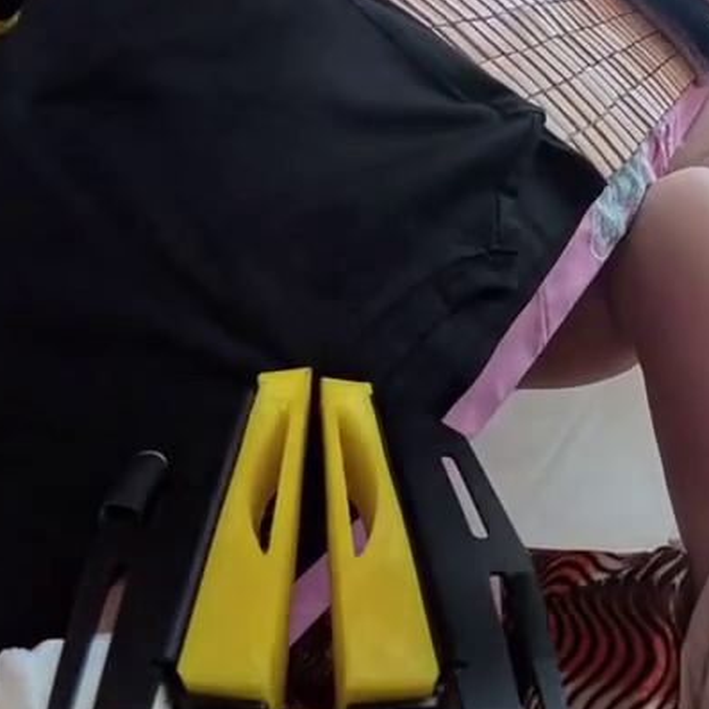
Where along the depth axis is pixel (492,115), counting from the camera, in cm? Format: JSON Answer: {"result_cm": 29.0}
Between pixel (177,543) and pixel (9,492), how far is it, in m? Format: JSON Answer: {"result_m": 0.117}
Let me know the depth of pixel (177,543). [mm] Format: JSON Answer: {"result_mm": 74}
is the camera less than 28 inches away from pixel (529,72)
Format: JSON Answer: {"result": true}
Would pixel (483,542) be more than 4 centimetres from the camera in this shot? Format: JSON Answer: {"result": true}
